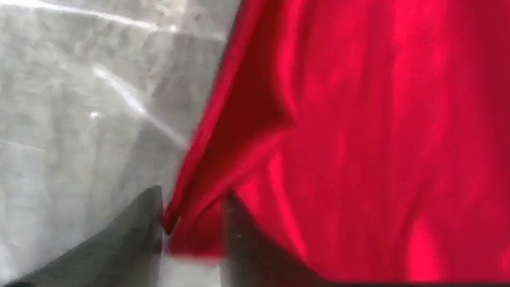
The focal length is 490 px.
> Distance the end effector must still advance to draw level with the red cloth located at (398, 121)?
48 mm
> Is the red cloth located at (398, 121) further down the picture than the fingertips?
no
